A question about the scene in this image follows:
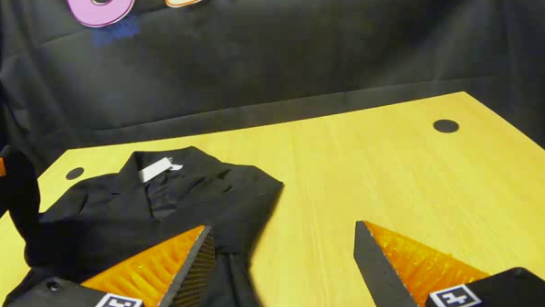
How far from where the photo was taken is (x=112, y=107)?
0.866 metres

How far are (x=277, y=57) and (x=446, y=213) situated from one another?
24.61 inches

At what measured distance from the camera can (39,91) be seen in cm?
81.9

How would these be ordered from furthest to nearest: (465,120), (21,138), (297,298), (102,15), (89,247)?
(21,138) > (102,15) > (465,120) > (89,247) > (297,298)

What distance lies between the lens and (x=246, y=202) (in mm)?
425

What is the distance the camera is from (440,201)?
0.358m

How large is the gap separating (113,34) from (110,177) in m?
0.492

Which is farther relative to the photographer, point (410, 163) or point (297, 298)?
point (410, 163)

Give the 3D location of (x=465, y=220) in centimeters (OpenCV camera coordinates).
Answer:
(24.0, 10.1, 31.4)

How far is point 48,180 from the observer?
63.3cm

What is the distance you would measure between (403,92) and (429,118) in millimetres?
319

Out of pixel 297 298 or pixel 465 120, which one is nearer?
pixel 297 298

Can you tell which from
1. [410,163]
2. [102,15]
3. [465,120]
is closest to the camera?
[410,163]

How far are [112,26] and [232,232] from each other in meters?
0.756

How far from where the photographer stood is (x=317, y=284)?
29.5cm

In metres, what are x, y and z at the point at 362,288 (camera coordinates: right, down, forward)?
(0.093, 0.162, 0.277)

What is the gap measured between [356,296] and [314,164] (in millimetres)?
286

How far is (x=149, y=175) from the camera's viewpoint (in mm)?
579

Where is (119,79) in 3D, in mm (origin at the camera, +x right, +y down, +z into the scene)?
(-473, -247, 815)

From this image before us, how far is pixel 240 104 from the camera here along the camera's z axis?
0.862 metres

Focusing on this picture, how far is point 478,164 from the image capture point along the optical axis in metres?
0.396

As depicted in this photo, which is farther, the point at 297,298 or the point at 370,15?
the point at 370,15

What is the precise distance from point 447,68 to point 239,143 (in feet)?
2.214
